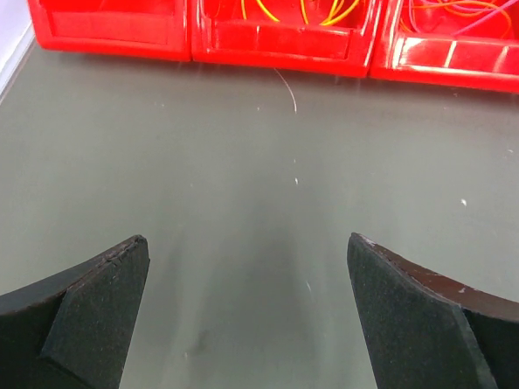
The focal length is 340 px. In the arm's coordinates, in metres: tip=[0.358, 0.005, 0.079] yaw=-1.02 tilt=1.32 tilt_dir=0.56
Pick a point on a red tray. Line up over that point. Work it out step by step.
Red tray: at (112, 21)
Where the gripper would land: (252, 276)
Error right in the picture ≈ -0.096 m
Error up in the picture ≈ 0.170 m
Picture right, in the arm's axes = (cos(yaw), sin(yaw)) = (cos(-1.02), sin(-1.02)) = (0.523, -0.852)
Picture up, in the arm's axes = (-sin(yaw), cos(yaw)) = (0.852, 0.523)
Move = error right × picture right + error up × picture up = -0.096 × (0.523, -0.852) + 0.170 × (0.852, 0.523) = (0.095, 0.171) m
New position = tip + move = (0.358, 0.005) + (0.095, 0.171) = (0.453, 0.176) m
Length of the move = √(0.095² + 0.171²) = 0.196 m
Lined up already (within 0.02 m)? 0.196 ≥ 0.02, so no
